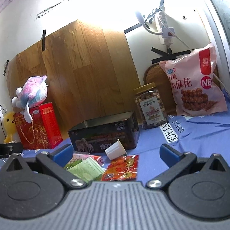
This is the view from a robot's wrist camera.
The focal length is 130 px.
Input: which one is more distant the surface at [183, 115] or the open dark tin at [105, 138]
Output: surface at [183, 115]
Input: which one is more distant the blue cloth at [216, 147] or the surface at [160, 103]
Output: surface at [160, 103]
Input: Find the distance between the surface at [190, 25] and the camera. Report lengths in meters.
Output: 0.434
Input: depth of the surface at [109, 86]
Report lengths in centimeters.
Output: 54.7
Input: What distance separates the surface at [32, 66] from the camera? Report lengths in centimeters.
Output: 56.0
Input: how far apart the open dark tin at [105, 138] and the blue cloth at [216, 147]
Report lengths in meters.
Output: 0.283
